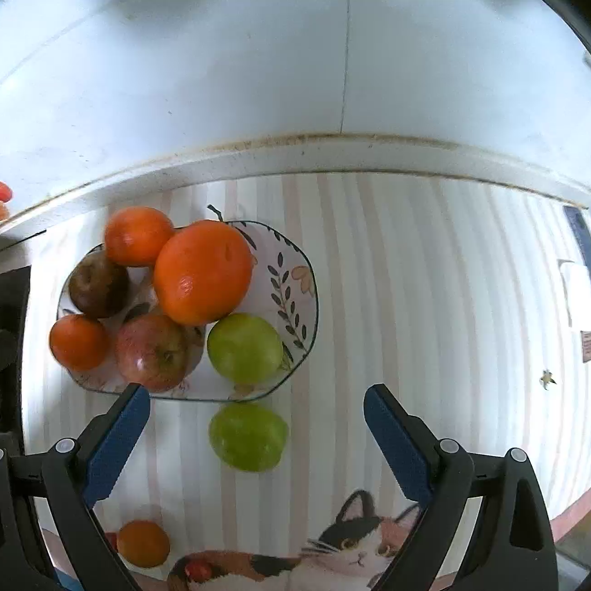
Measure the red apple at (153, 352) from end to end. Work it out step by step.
Actual span ≈ 6.2 cm
Opposite edges: (136, 317), (171, 389)
Apparent span = sqrt((171 - 136)^2 + (389 - 317)^2) = 80 px
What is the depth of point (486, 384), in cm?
20.5
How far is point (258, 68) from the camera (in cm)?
16.7
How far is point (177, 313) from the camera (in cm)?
20.3
